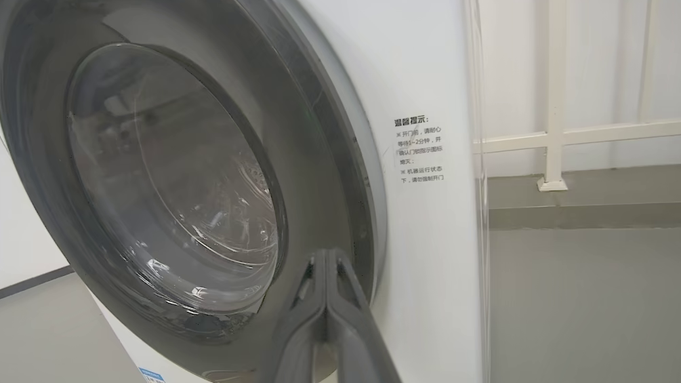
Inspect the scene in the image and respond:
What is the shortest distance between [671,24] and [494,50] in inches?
14.85

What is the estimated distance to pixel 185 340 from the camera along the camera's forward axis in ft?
1.210

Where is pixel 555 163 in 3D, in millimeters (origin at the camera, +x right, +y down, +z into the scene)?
(569, -73, 917)

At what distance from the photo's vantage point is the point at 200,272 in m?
0.397

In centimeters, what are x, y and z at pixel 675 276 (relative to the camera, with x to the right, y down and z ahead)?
(67.8, 17.3, 68.4)

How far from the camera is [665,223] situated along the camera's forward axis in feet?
2.742

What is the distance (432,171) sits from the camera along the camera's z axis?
0.722 ft

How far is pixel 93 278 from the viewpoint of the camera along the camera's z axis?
40.1 centimetres

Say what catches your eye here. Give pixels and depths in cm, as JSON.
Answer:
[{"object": "printed notice", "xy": [420, 150], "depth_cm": 21.8}]

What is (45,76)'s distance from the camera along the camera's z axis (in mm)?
304

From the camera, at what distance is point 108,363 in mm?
735

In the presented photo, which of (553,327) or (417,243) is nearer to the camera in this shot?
(417,243)

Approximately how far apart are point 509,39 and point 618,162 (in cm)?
46.5

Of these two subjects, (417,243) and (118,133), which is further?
(118,133)

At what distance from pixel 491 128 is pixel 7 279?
72.30 inches

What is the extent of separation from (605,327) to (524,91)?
0.591m

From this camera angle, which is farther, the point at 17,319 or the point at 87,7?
the point at 17,319

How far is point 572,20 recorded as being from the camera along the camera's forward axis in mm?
831
